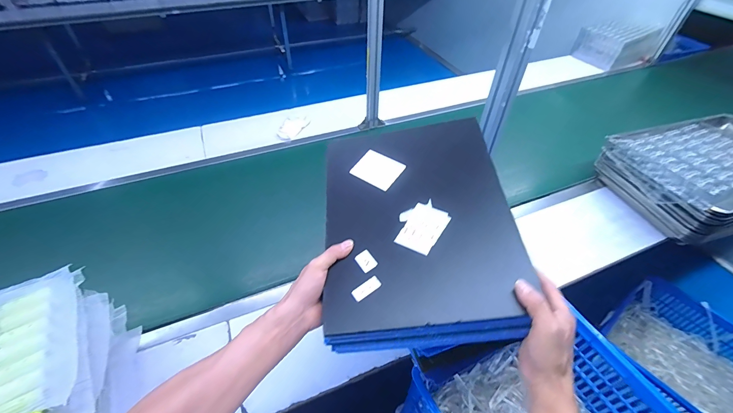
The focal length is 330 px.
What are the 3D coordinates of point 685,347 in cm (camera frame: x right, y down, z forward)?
(128.2, 56.5, 130.7)

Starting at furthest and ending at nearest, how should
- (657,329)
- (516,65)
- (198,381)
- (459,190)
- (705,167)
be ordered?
(657,329)
(705,167)
(516,65)
(459,190)
(198,381)

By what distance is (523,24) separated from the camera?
58.3 cm

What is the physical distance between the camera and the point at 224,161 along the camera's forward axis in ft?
4.064

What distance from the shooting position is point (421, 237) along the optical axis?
47.5 centimetres

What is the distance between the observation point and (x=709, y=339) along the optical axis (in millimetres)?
1290

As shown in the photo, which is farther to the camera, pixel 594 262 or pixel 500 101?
pixel 594 262

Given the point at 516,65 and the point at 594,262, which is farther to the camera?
the point at 594,262

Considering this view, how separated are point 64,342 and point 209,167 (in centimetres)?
79.2

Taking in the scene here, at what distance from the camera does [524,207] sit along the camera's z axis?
1123mm

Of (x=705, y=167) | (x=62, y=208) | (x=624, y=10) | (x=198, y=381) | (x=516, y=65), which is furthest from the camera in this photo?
(x=624, y=10)

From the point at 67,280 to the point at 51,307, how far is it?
0.051 meters

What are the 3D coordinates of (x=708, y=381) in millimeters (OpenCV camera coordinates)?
(1280, 655, 1215)

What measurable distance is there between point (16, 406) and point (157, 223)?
2.765ft

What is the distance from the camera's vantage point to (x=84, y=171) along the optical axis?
4.201 feet

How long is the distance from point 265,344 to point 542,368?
0.330 meters

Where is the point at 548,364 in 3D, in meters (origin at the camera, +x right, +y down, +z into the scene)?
(0.203, 0.176, 0.361)

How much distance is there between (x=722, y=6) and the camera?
1734mm

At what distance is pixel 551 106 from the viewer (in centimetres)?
202.1

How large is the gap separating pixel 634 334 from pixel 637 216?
0.583 metres

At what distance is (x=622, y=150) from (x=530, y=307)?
89.2cm

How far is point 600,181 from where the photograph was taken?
1.228m

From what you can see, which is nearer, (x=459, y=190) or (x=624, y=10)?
(x=459, y=190)
